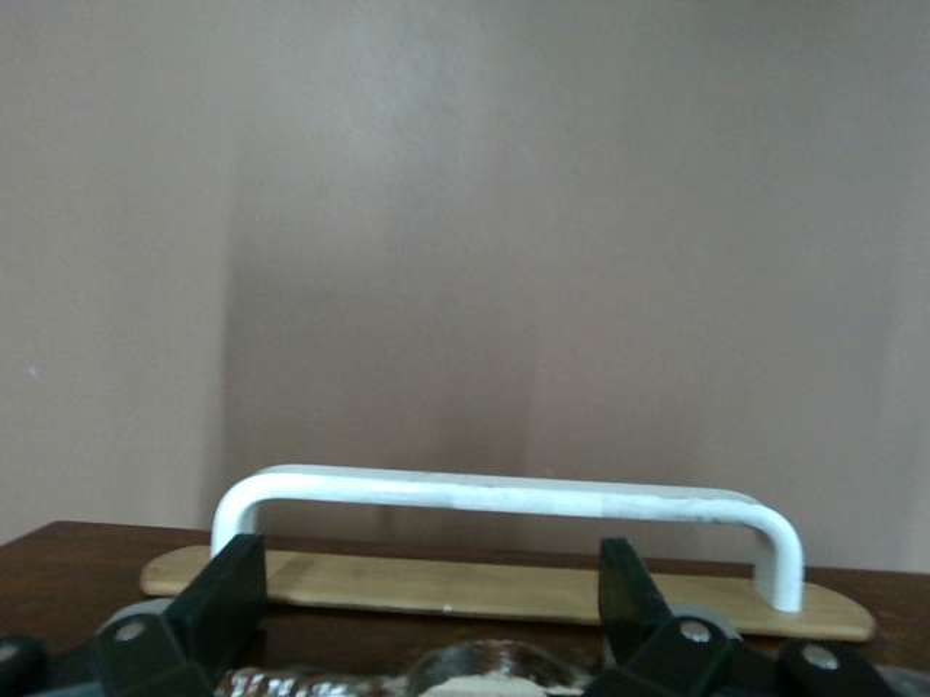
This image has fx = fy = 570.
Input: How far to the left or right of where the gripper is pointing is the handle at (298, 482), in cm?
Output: left: 3.9
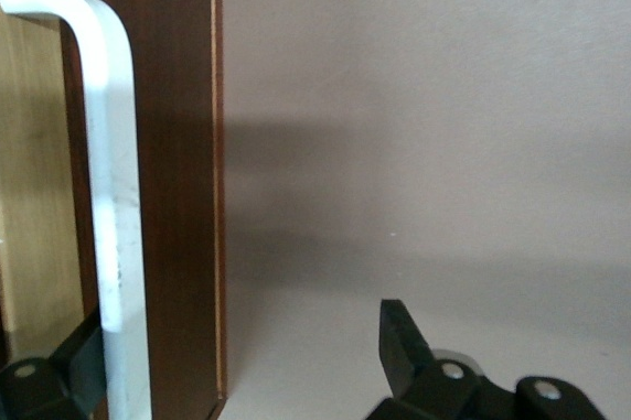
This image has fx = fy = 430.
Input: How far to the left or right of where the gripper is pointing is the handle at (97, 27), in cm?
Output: left: 3.7
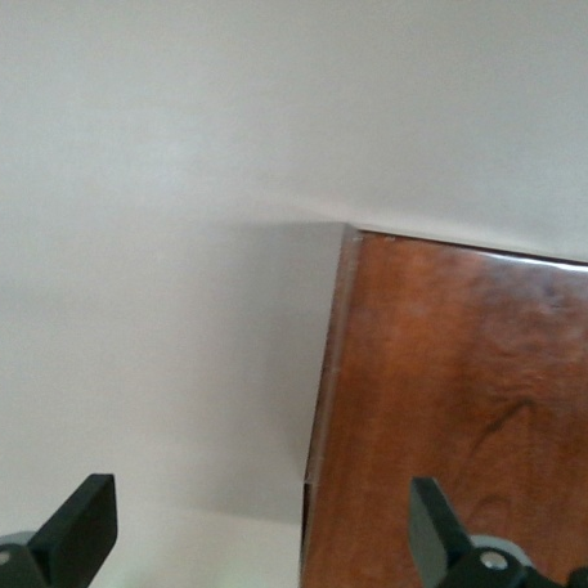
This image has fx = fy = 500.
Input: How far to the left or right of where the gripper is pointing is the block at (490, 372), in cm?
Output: right: 16.9
